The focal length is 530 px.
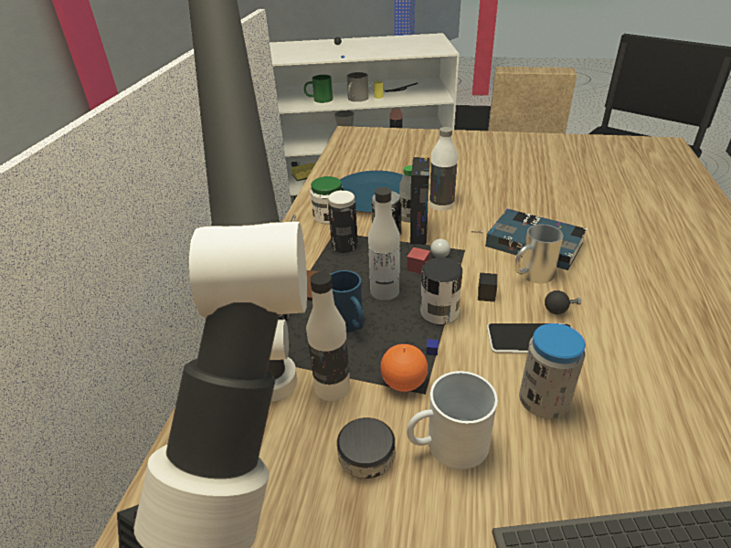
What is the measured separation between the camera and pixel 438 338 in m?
0.974

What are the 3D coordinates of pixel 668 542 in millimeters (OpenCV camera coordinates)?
(372, 330, 650)

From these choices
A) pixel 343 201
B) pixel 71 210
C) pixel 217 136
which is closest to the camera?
pixel 217 136

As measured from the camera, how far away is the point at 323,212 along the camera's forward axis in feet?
4.212

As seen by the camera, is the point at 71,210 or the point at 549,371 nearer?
the point at 549,371

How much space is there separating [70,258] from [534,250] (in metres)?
0.852

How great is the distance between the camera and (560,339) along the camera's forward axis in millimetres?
768

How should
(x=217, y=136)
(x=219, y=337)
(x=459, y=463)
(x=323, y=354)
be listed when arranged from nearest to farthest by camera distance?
(x=219, y=337) < (x=217, y=136) < (x=459, y=463) < (x=323, y=354)

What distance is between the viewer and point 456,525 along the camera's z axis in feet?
2.275

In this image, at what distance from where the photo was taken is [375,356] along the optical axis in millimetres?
942

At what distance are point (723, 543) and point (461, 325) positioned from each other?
494 mm

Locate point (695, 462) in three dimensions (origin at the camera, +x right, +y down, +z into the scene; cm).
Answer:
(47.1, 26.9, 75.4)

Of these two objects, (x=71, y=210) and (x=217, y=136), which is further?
(x=71, y=210)

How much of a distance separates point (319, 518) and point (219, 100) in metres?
0.550

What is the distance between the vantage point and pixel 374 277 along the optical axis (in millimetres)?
1042

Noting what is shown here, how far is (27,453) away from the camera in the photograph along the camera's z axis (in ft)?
2.754

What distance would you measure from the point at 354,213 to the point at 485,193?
43.2cm

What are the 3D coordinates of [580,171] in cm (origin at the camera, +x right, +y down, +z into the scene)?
(60.6, -29.0, 149.0)

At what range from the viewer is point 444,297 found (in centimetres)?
95.7

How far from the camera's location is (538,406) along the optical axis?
0.808m

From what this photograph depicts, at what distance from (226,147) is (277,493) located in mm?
531

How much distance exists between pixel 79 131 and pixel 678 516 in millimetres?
1066

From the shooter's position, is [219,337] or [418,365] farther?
[418,365]
